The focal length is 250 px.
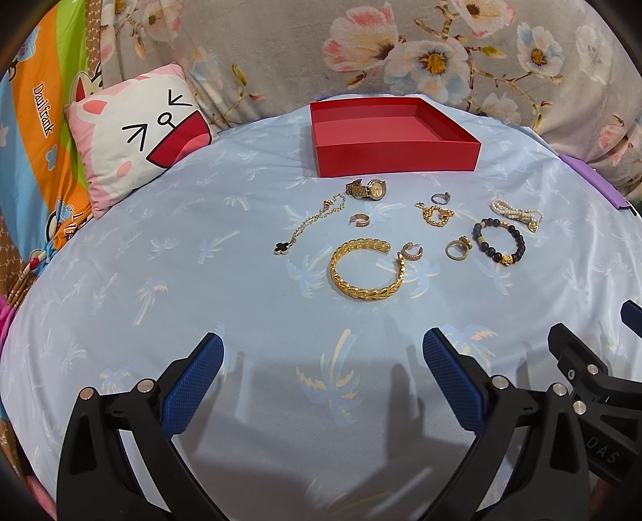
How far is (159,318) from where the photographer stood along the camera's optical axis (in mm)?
167

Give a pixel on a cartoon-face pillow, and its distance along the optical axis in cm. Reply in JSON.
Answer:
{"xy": [137, 136], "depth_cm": 36.9}

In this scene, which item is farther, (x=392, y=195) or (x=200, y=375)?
(x=392, y=195)

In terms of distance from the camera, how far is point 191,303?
177 mm

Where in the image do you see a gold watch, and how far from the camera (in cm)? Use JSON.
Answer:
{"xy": [367, 188], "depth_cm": 25.4}

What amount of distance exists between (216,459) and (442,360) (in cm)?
12.7

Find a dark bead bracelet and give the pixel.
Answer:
(500, 240)

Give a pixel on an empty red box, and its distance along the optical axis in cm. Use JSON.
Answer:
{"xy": [395, 154], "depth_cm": 29.0}

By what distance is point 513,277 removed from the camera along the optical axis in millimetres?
161

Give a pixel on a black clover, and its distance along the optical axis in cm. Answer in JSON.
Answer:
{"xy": [309, 224], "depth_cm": 23.9}

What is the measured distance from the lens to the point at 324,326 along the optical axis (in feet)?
0.507

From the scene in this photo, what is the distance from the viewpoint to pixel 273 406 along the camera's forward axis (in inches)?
4.63

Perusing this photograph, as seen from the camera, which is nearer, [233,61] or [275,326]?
[275,326]

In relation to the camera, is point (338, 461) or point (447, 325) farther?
point (447, 325)

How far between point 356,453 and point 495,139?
553 millimetres

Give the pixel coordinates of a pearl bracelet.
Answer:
(515, 214)

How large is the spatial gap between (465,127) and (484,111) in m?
0.176

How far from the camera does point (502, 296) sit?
0.150 m

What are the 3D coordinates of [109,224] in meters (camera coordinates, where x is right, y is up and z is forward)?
(-0.380, 0.064, 0.319)

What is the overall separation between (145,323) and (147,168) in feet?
1.372

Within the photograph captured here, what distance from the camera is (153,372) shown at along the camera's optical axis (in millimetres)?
132

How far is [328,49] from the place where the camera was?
1.345 feet

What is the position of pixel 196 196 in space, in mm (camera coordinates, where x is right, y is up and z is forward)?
(-184, 93, 324)
